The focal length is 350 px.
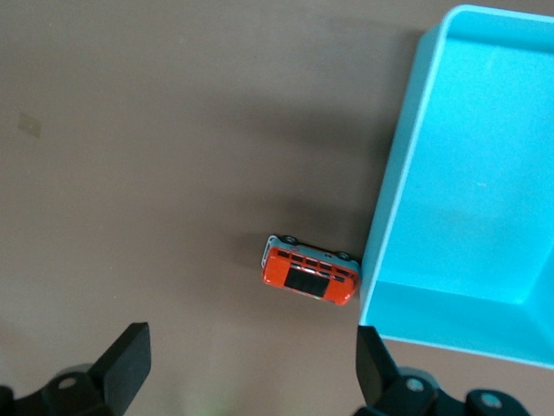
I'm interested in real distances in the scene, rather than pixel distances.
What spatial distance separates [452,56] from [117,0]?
36.1 cm

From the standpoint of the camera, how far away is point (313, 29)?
0.367 meters

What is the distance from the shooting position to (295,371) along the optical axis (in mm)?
539

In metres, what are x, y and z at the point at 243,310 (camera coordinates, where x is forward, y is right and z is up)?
(0.508, -0.048, -0.148)

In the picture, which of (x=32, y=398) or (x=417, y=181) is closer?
(x=32, y=398)

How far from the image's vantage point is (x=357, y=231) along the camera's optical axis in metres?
0.446

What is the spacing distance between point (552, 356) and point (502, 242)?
5.15 inches

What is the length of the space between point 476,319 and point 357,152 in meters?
0.246

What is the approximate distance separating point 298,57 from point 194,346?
43.6cm

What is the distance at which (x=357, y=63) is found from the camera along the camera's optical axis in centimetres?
37.5

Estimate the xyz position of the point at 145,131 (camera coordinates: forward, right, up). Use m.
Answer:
(0.427, -0.160, 0.093)

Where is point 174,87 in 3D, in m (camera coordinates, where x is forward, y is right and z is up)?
(0.404, -0.118, 0.138)

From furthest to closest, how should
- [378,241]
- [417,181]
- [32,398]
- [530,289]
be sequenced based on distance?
[530,289] → [417,181] → [378,241] → [32,398]

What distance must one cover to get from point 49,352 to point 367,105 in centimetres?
62.3

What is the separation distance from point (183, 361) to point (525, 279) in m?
0.502

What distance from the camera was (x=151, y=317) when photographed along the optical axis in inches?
20.84

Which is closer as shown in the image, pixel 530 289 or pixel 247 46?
pixel 247 46

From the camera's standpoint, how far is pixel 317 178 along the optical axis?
1.399 feet

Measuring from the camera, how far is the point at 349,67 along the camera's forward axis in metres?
0.377

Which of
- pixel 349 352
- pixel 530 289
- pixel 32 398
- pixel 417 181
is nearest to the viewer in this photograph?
pixel 32 398

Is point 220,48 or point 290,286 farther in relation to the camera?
point 290,286

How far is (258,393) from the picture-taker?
56.3cm

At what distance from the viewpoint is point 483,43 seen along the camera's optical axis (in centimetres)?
35.2
